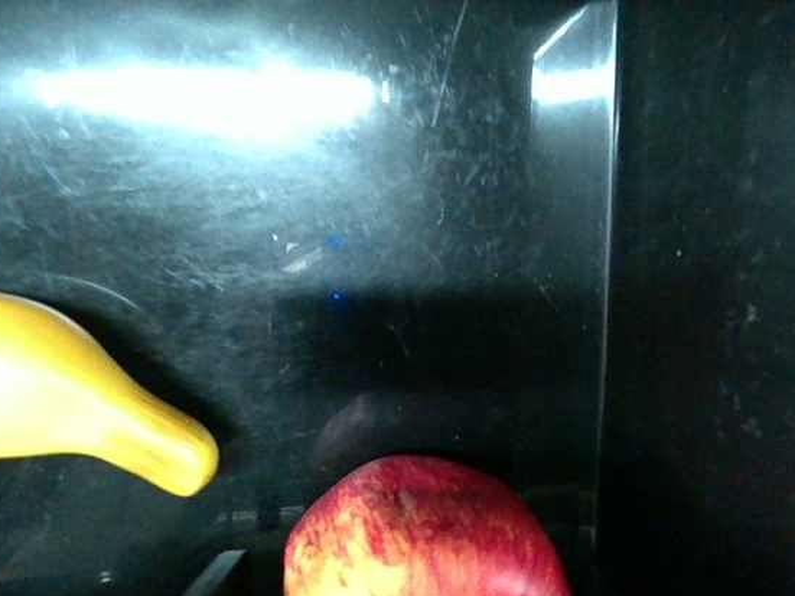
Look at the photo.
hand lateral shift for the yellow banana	Left 3.1 in
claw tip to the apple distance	2.0 in
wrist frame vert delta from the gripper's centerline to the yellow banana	Up 2.2 in
